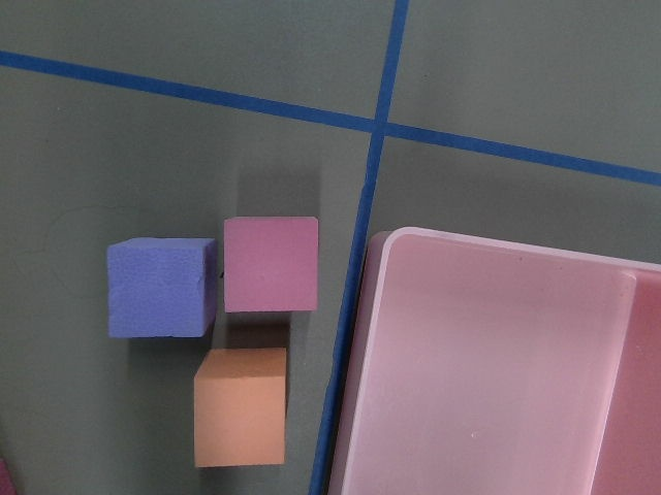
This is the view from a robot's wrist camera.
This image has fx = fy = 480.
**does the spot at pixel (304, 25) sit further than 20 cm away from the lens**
Yep

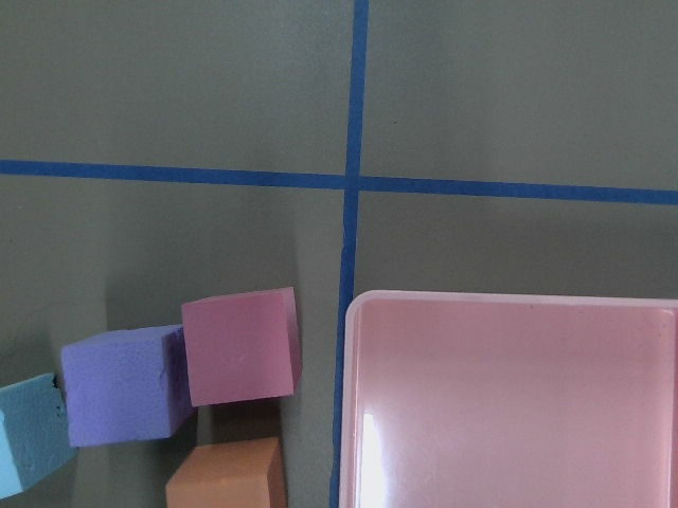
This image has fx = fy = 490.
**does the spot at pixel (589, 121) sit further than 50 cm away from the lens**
Nope

